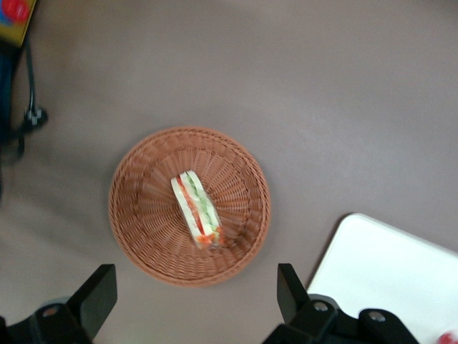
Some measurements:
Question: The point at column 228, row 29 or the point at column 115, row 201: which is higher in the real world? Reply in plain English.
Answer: The point at column 115, row 201 is higher.

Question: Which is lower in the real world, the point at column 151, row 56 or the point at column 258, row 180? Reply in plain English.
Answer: It's the point at column 151, row 56.

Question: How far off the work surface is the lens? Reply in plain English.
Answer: It's 54.6cm up.

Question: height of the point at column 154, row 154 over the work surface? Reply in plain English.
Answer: Its height is 2.6cm.

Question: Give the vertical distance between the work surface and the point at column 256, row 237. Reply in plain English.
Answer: It's 5.2cm up.

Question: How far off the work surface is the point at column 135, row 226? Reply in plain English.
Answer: Its height is 2.4cm.

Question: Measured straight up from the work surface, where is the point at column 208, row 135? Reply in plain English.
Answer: It's 5.4cm up.

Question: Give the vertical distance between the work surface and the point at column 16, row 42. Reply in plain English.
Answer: It's 2.2cm up.

